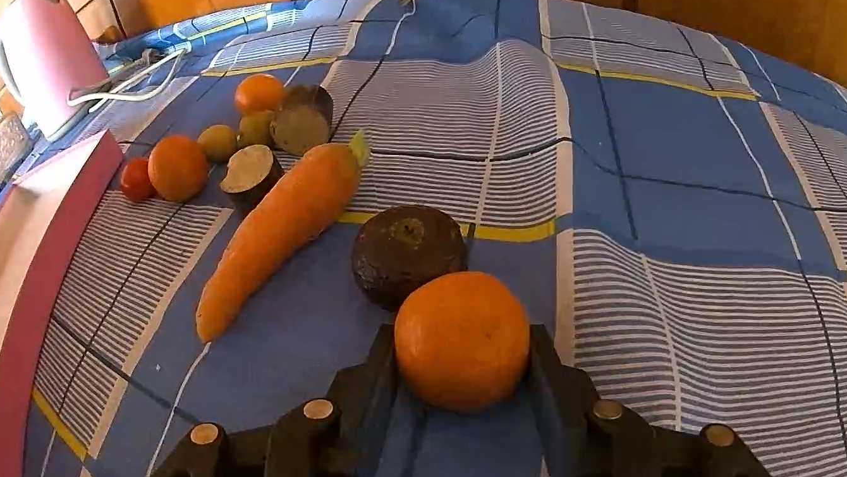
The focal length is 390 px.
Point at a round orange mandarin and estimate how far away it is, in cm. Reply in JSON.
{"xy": [462, 338], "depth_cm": 9.7}
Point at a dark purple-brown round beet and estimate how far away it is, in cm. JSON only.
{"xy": [406, 254], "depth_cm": 13.1}
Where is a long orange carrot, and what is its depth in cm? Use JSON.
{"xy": [280, 233], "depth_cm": 14.5}
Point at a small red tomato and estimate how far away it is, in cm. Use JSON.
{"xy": [135, 179], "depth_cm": 18.2}
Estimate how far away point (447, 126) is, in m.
0.209
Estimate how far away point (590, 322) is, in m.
0.119
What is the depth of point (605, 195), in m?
0.162
